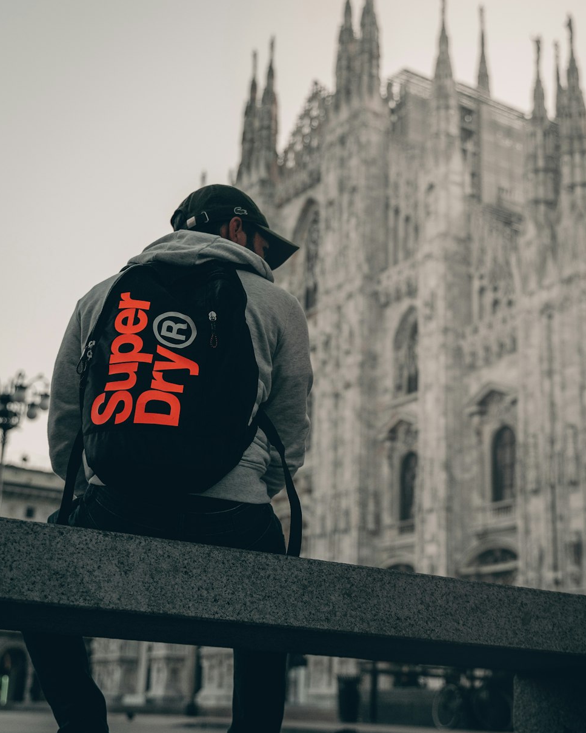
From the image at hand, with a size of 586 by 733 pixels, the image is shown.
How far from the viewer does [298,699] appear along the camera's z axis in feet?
88.9

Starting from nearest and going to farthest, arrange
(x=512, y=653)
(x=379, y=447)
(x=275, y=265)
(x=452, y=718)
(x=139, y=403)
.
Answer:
(x=139, y=403), (x=512, y=653), (x=275, y=265), (x=452, y=718), (x=379, y=447)

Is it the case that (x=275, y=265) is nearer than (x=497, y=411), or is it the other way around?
(x=275, y=265)

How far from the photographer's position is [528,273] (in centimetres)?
2308

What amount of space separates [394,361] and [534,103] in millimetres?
7964

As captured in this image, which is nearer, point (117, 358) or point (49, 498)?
point (117, 358)

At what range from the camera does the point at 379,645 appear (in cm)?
300

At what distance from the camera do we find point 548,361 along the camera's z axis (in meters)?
22.1

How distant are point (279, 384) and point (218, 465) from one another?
58 centimetres

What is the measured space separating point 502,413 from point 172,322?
22325mm

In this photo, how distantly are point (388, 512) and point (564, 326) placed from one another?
8.02m

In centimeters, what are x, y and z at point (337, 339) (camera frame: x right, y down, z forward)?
(133, -79, 2996)

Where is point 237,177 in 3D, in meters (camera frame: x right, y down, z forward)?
(-2.09, -7.16, 38.23)

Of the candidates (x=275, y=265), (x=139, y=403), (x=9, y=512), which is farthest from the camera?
(x=9, y=512)

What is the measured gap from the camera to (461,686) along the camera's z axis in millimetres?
15967

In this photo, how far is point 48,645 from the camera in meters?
2.84

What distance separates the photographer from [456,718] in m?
15.9

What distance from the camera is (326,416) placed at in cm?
2939

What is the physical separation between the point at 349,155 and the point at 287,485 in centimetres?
2907

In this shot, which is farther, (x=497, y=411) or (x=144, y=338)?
(x=497, y=411)

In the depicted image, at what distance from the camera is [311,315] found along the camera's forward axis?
1286 inches

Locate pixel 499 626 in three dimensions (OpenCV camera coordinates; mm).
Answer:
(604, 762, 2957)

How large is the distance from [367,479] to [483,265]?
6.60m
